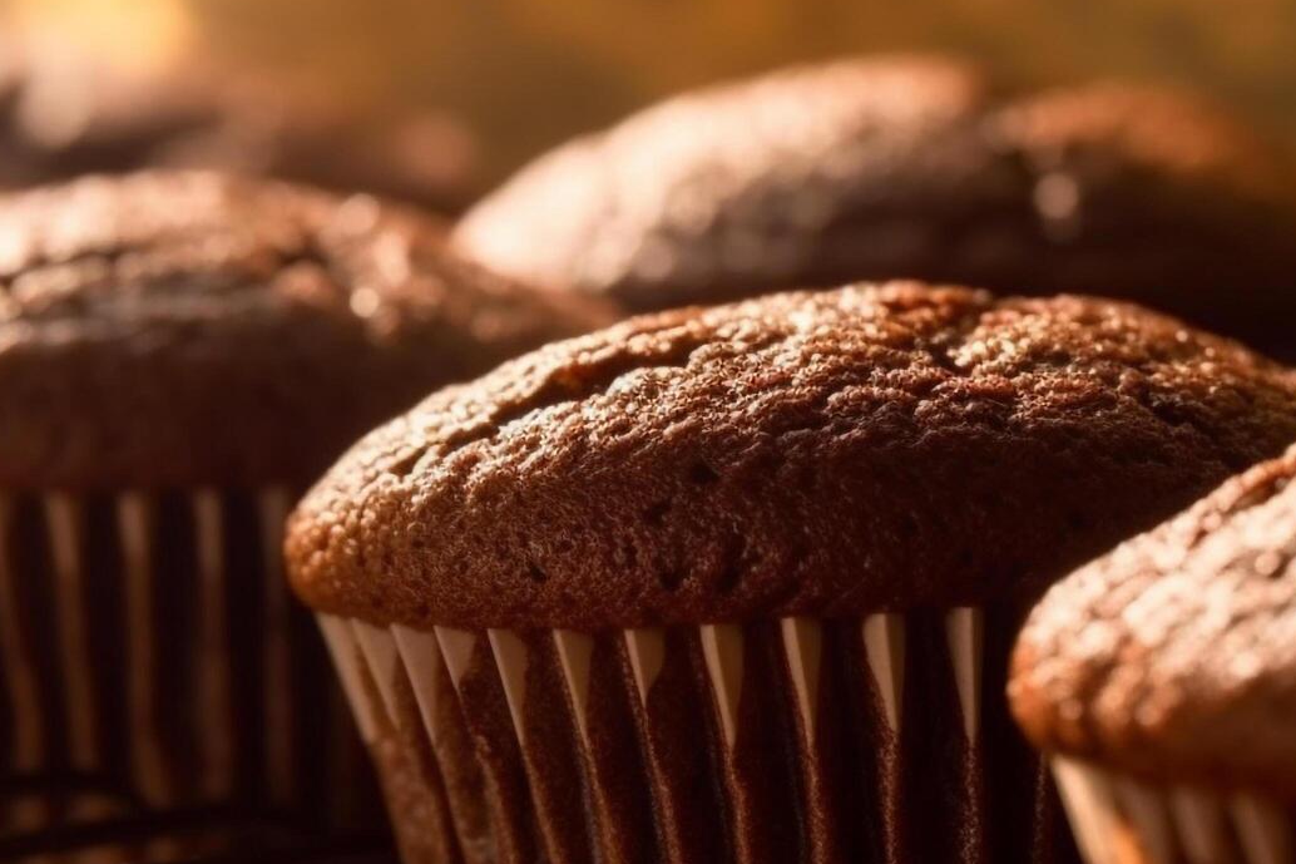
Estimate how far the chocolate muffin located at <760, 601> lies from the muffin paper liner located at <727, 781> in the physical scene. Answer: approximately 17 millimeters
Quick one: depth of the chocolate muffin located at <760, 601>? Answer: approximately 263 millimeters
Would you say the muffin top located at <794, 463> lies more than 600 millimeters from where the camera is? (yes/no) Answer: no
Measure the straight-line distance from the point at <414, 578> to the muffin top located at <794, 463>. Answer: approximately 29 millimeters
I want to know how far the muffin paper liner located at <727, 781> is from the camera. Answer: approximately 274 millimeters
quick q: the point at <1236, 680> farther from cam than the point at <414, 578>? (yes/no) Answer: no
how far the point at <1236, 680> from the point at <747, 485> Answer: approximately 49 millimeters
